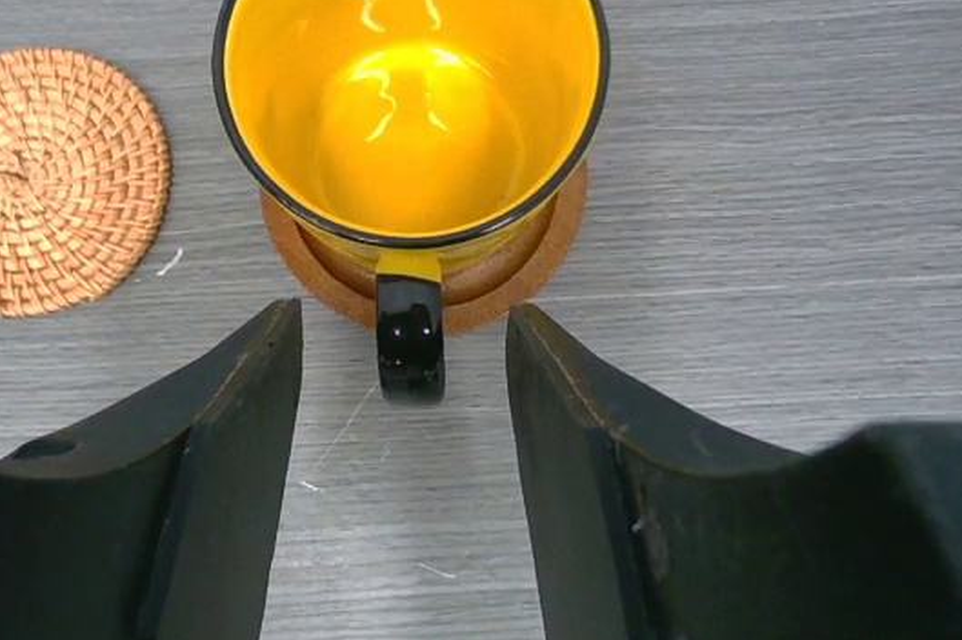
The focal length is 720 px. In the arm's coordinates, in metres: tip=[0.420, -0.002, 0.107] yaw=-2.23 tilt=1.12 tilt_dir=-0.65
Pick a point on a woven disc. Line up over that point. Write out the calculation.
Woven disc: pixel (31, 168)
Where the gripper would land: (402, 320)
Offset right in the picture ≈ -0.133 m
Offset up in the picture ≈ 0.062 m
Picture right, in the arm's axes = (cos(yaw), sin(yaw)) = (cos(-2.23), sin(-2.23)) = (-0.612, -0.790)
Picture up, in the arm's axes = (-sin(yaw), cos(yaw)) = (0.790, -0.612)
Move = offset right × picture right + offset up × picture up = -0.133 × (-0.612, -0.790) + 0.062 × (0.790, -0.612) = (0.130, 0.067) m
Target = tip + move = (0.420, -0.002) + (0.130, 0.067) = (0.550, 0.065) m
Length of the move = √(0.130² + 0.067²) = 0.146 m
Lined up before the move (within 0.02 m)? 0.146 ≥ 0.02, so no
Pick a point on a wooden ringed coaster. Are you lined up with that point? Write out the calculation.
Wooden ringed coaster: pixel (481, 295)
Where the gripper would land: (402, 320)
Offset right in the picture ≈ 0.024 m
Offset up in the picture ≈ 0.017 m
Picture right, in the arm's axes = (cos(yaw), sin(yaw)) = (cos(-2.23), sin(-2.23)) = (-0.612, -0.790)
Picture up, in the arm's axes = (-sin(yaw), cos(yaw)) = (0.790, -0.612)
Move = offset right × picture right + offset up × picture up = 0.024 × (-0.612, -0.790) + 0.017 × (0.790, -0.612) = (-0.001, -0.029) m
Target = tip + move = (0.420, -0.002) + (-0.001, -0.029) = (0.419, -0.031) m
Length of the move = √((-0.001)² + (-0.029)²) = 0.029 m
Lined up (within 0.02 m)? 0.029 ≥ 0.02, so no
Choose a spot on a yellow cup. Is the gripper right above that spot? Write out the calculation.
Yellow cup: pixel (411, 46)
Where the gripper would land: (402, 320)
Offset right in the picture ≈ 0.001 m
Offset up in the picture ≈ 0.088 m
Picture right, in the arm's axes = (cos(yaw), sin(yaw)) = (cos(-2.23), sin(-2.23)) = (-0.612, -0.790)
Picture up, in the arm's axes = (-sin(yaw), cos(yaw)) = (0.790, -0.612)
Move = offset right × picture right + offset up × picture up = 0.001 × (-0.612, -0.790) + 0.088 × (0.790, -0.612) = (0.069, -0.055) m
Target = tip + move = (0.420, -0.002) + (0.069, -0.055) = (0.489, -0.057) m
Length of the move = √(0.069² + (-0.055)²) = 0.088 m
Lined up (within 0.02 m)? 0.088 ≥ 0.02, so no
